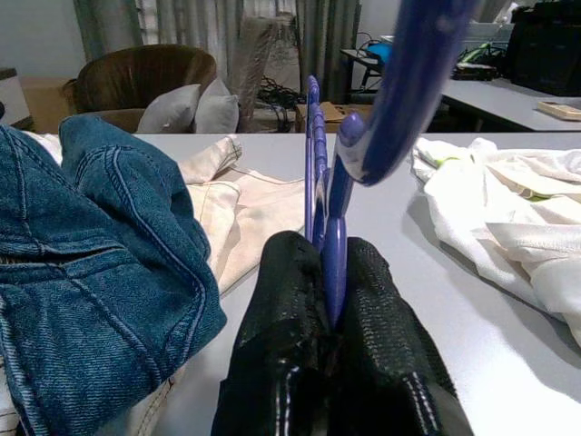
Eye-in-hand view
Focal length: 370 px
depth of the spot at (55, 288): 128 millimeters
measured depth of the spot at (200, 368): 230 millimeters
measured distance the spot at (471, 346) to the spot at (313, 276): 231 millimeters
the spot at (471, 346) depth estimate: 253 millimeters
